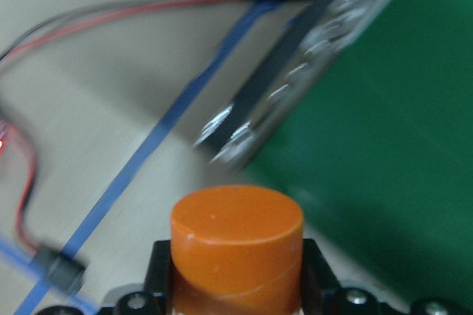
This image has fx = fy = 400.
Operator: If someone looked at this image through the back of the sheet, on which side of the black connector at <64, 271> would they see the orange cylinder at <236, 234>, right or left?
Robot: left
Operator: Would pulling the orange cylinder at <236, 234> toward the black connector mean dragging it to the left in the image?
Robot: yes
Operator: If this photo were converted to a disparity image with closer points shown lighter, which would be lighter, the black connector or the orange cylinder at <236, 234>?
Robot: the orange cylinder
